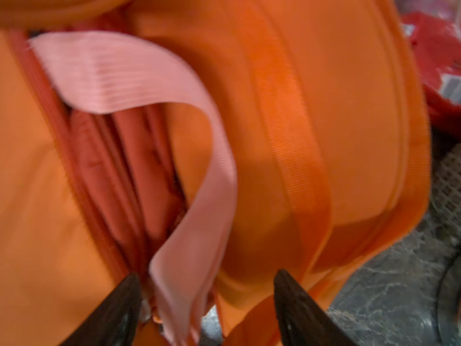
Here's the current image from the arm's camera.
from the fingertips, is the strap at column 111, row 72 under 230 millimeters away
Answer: yes
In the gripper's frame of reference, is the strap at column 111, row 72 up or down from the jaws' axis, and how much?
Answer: up by 86 millimeters
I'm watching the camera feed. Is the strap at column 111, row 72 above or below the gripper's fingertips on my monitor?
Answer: above
